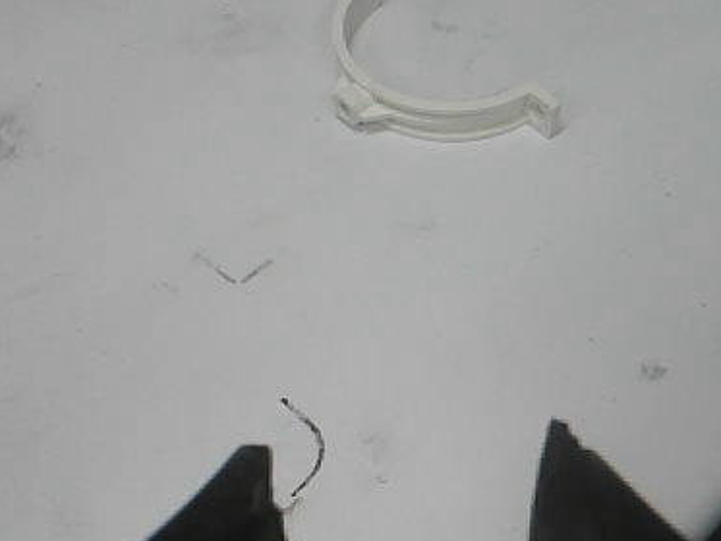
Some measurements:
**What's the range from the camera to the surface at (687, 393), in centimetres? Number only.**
37.0

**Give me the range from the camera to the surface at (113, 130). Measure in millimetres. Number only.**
476

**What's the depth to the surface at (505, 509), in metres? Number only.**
0.347

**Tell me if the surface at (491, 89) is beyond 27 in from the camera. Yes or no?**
No

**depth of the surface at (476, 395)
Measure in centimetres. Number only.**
37.6

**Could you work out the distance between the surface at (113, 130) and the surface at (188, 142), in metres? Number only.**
0.039

